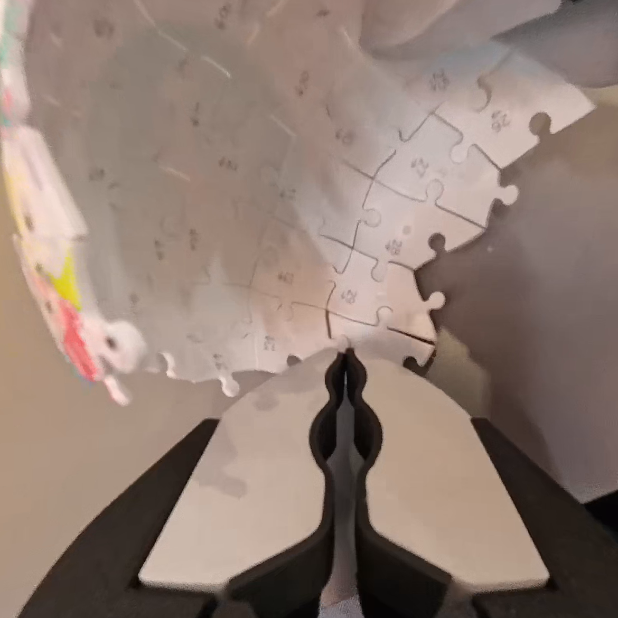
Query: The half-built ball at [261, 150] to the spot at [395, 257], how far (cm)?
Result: about 5.5 centimetres
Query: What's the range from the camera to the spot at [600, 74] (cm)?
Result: about 10.6 centimetres
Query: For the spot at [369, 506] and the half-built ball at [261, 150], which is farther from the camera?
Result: the half-built ball at [261, 150]
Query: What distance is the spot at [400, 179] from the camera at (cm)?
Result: about 14.3 centimetres
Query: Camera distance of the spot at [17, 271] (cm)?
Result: about 21.6 centimetres
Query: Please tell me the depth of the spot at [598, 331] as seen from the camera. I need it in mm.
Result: about 129 millimetres
